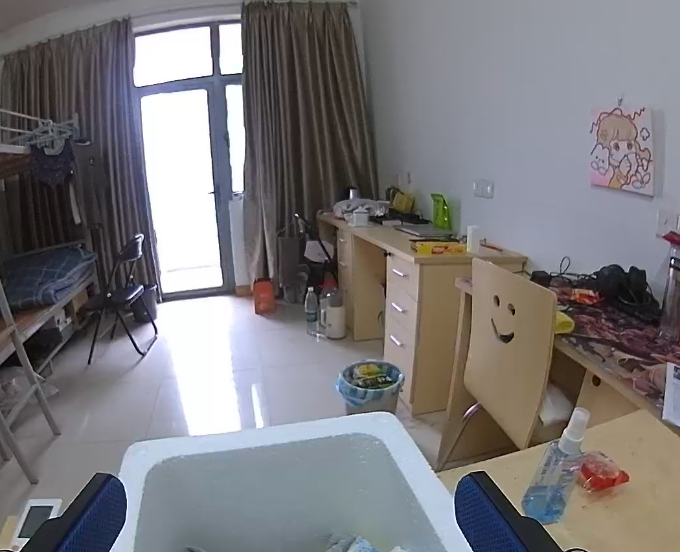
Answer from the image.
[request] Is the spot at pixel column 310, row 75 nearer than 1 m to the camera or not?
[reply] no
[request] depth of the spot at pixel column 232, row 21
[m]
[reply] 3.04 m
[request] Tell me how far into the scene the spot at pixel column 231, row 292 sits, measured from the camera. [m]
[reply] 3.61 m
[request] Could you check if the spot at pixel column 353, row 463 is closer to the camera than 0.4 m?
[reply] yes
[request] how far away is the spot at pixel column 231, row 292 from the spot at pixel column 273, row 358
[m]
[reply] 1.44 m
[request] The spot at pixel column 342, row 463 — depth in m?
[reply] 0.23 m
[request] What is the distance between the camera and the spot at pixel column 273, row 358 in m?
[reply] 2.35 m
